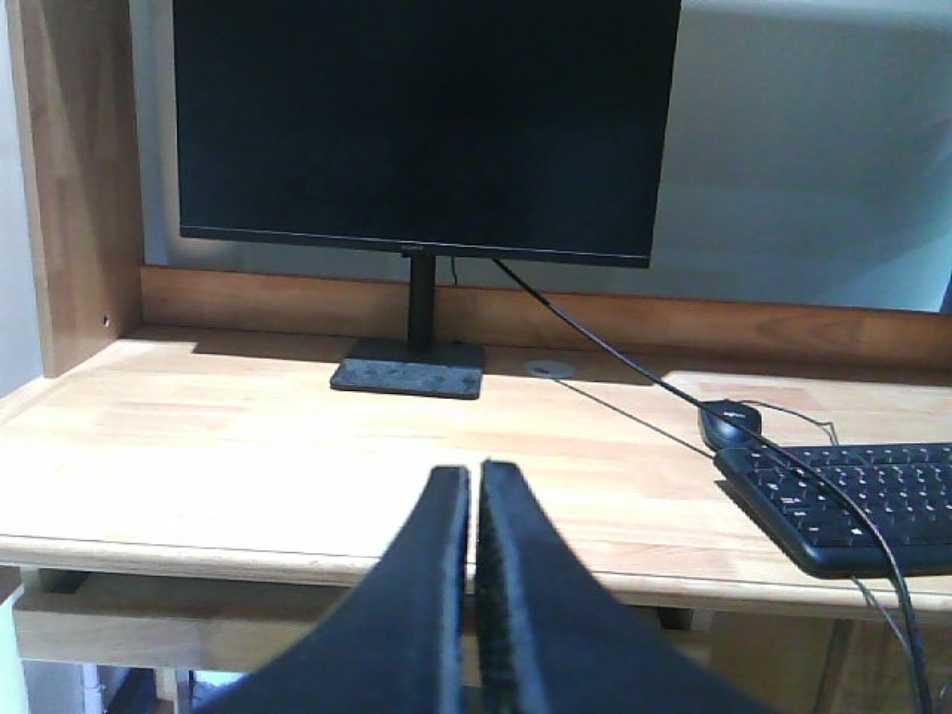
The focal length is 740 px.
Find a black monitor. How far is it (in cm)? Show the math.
Location: (424, 121)
Edges: (179, 200), (656, 200)
Size in the image = 656 − 179 = 477 px
Real size ≈ 53.3 cm
Depth = focal length × real size / size in the image = 740 × 53.3 / 477 = 82.7 cm
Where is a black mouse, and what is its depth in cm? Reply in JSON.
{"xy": [726, 429], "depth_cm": 74.1}
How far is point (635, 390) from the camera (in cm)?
89.1
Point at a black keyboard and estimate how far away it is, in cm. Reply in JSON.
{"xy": [920, 503], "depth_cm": 60.1}
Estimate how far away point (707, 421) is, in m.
0.77
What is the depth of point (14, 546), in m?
0.52
